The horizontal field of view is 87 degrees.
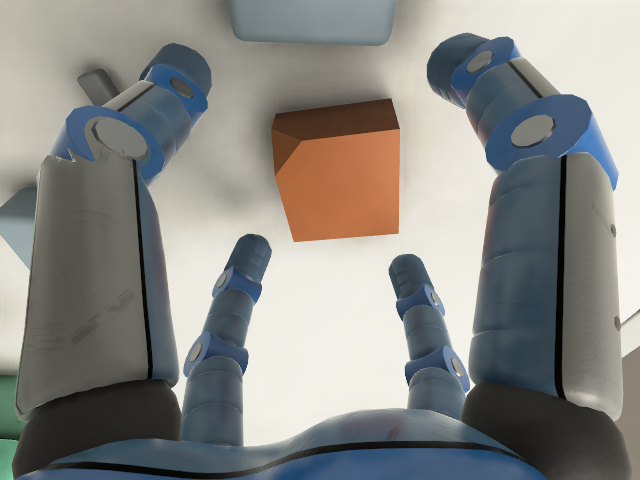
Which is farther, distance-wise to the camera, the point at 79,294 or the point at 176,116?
the point at 176,116

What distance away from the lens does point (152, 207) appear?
0.063m

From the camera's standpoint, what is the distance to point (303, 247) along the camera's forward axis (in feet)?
0.676

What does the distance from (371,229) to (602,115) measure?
0.112m

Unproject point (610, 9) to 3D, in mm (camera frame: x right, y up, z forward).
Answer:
(104, 83, 121)

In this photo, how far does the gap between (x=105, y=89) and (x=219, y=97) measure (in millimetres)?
44

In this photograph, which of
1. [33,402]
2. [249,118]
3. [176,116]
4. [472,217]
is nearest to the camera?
[33,402]

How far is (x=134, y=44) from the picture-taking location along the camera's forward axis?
0.130 m

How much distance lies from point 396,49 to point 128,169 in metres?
0.112

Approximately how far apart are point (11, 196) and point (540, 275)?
0.240 meters

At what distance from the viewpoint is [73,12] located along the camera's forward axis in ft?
0.403

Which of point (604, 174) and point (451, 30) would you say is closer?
point (604, 174)

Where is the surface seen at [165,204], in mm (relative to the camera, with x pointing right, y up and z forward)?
(-84, 19, 184)

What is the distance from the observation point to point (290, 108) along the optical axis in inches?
5.78

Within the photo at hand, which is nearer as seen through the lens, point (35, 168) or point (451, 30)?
point (451, 30)

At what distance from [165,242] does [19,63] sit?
10.3 centimetres

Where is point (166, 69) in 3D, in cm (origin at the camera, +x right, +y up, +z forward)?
(-4.1, 4.6, 9.0)

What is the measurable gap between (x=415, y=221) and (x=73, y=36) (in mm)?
174

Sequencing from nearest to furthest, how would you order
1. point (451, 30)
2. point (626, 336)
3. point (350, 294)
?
point (451, 30) < point (350, 294) < point (626, 336)

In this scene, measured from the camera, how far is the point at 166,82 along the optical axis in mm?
87

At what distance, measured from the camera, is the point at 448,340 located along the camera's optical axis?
137mm

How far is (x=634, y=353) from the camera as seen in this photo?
5.032 feet

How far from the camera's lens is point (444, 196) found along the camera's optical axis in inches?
7.03
